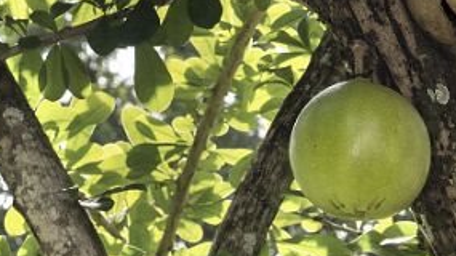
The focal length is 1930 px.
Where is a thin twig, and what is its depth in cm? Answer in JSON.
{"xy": [205, 132], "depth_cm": 321.4}
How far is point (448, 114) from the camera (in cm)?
214.6
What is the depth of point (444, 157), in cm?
214.1
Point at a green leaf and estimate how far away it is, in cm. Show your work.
Position in the image: (152, 79)
Opposite edges: (143, 44), (160, 111)
Size in the image = √((160 - 143)² + (111 - 44)²) = 69 px
True size ≈ 9.9 cm
Distance from the camera = focal length × true size / size in the image = 1930 × 9.9 / 69 = 276.9 cm
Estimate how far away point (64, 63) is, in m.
2.753
